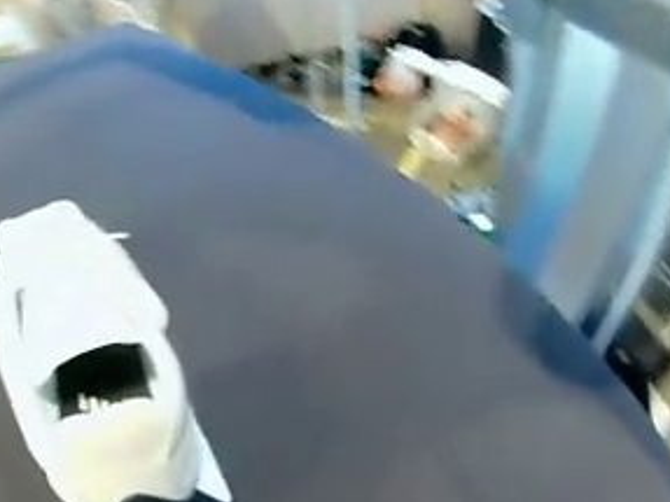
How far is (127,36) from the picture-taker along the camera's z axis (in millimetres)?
893

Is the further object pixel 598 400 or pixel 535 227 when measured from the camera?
pixel 535 227

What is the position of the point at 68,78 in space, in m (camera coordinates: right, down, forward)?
(-0.418, -0.321, 0.723)

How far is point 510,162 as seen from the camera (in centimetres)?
80.9

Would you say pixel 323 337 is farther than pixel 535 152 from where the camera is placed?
No

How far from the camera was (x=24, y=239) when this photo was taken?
0.847 ft

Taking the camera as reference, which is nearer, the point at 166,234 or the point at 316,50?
the point at 166,234

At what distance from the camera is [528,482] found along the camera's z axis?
29.2 centimetres

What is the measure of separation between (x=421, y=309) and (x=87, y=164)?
39.3cm

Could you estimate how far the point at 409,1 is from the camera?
2696 millimetres

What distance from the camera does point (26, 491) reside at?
0.23 metres

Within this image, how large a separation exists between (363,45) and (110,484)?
8.947ft

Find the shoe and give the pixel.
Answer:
(101, 405)

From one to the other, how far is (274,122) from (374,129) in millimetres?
1711

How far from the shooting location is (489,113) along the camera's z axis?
6.823ft

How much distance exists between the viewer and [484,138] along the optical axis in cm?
210.9

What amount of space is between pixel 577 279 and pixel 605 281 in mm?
53

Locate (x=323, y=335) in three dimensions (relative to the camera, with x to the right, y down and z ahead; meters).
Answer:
(-0.008, 0.061, 0.359)
